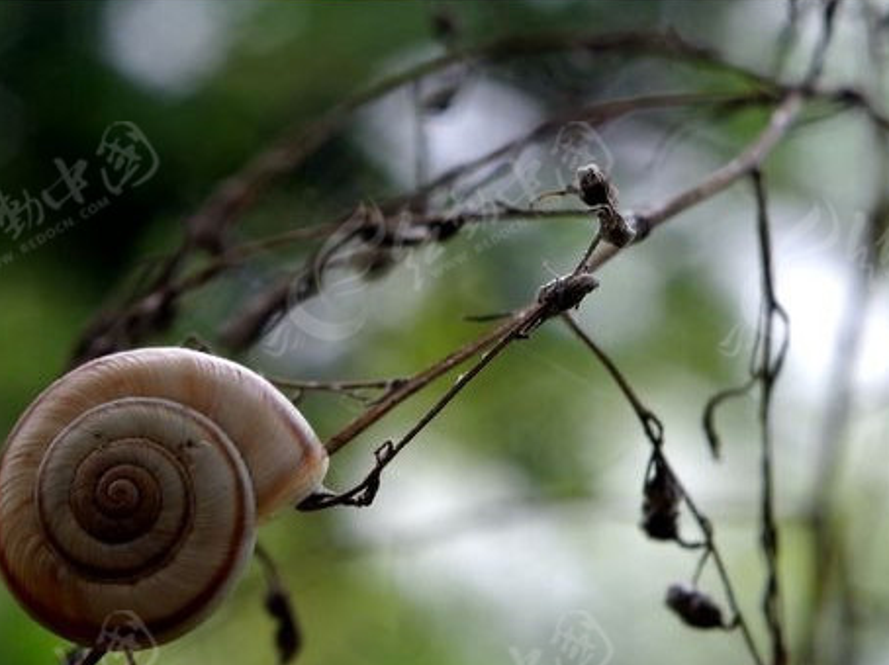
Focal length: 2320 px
Not the length, the width: how wide is the white snail shell at (x=143, y=489) (m)?

0.017 metres

I'd like the distance from the camera to the white snail shell at (x=143, y=489).
Options: 0.069 metres | 0.114 metres

0.114 metres

